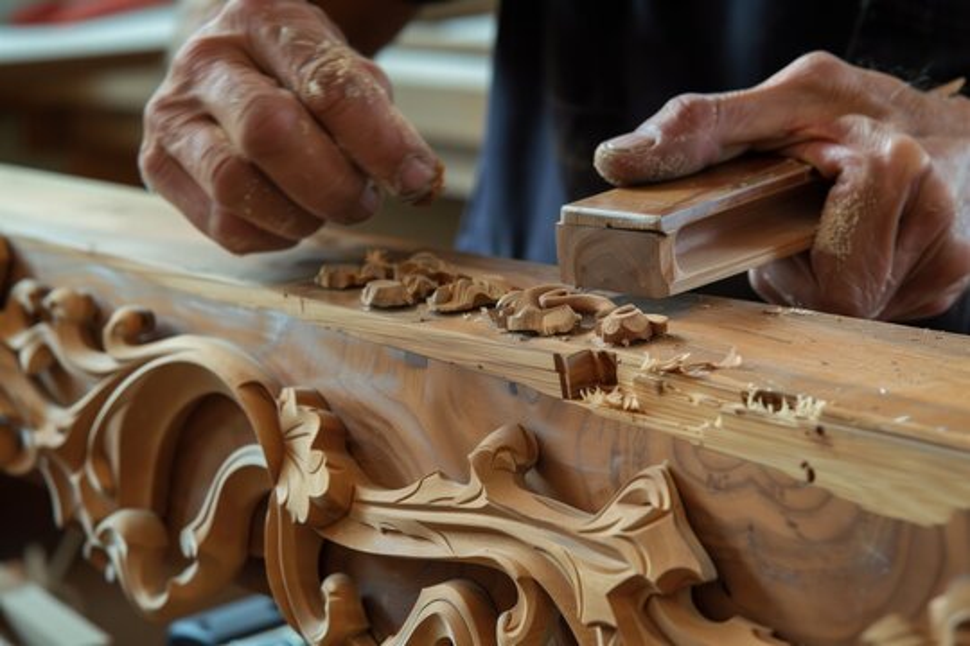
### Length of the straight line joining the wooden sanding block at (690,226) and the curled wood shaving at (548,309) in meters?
0.060

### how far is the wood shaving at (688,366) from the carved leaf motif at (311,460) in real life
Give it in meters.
0.158

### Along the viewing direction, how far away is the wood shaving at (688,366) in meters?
0.651

